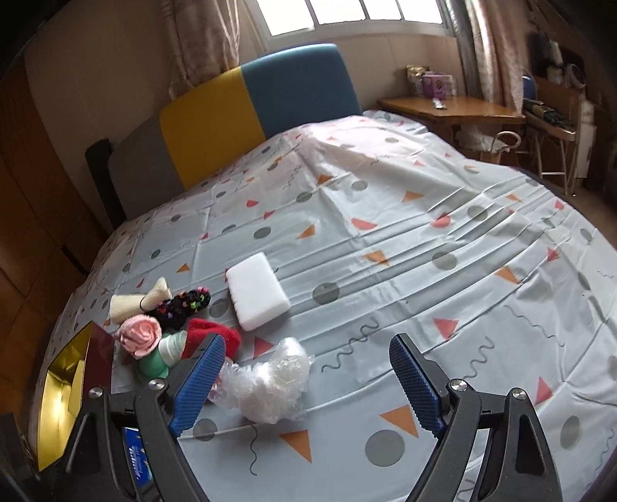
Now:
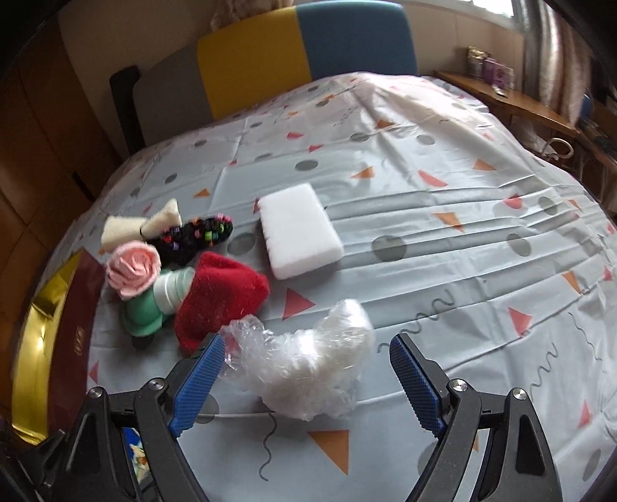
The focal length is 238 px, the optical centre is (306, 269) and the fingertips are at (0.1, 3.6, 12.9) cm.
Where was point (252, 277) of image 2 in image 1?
[226, 332]
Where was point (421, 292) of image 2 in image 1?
[350, 322]
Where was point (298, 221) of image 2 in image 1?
[255, 286]
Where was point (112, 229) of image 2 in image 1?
[118, 306]
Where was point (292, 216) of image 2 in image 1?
[251, 282]
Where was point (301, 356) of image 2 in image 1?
[258, 378]
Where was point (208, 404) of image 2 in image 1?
[207, 423]
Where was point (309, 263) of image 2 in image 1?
[266, 316]
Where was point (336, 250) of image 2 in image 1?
[284, 303]
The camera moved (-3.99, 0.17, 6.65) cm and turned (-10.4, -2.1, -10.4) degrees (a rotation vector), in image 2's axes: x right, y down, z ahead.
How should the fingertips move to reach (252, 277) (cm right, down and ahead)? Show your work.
Match in image 1: (226, 332)
Lens distortion: too large to triangulate
Depth ≈ 16.1 cm
Right of the camera ≈ -3.8 cm
Down from the camera ≈ 0.6 cm
From the fingertips = (right, down, depth) - fingertips = (-3.8, 0.6, 16.1) - (0.1, 3.6, 12.9) = (-3.9, -3.0, 3.2) cm
Between the fingers? no
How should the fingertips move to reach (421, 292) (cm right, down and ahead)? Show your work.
Match in image 1: (350, 322)
Lens distortion: too large to triangulate
Depth ≈ 16.3 cm
Right of the camera ≈ 8.6 cm
Down from the camera ≈ 1.7 cm
From the fingertips = (right, down, depth) - fingertips = (8.6, 1.7, 16.3) - (0.1, 3.6, 12.9) = (8.5, -1.9, 3.4) cm
Between the fingers? no
